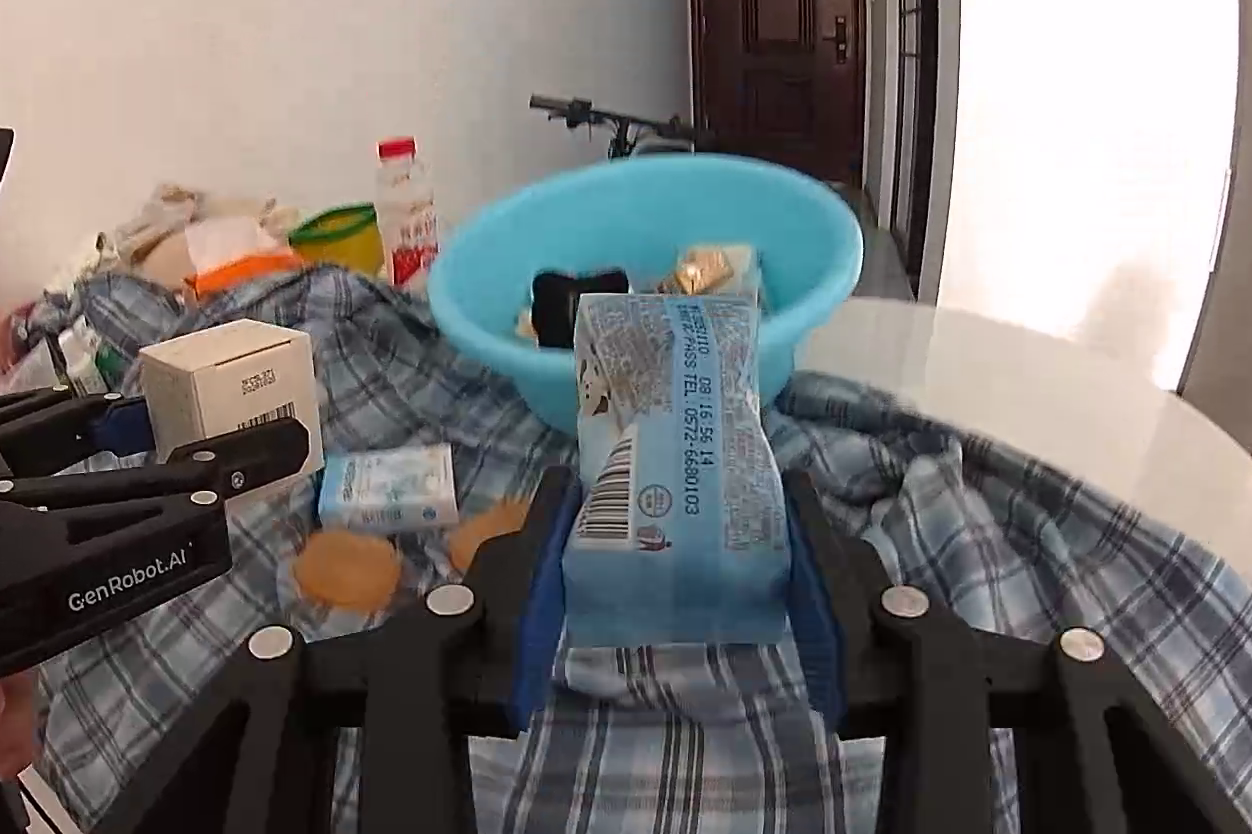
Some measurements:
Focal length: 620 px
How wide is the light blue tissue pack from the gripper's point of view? about 3.6 cm
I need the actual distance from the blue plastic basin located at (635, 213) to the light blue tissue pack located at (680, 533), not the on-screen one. about 48.0 cm
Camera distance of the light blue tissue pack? about 9.7 cm
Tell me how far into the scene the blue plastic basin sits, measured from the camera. about 55.6 cm
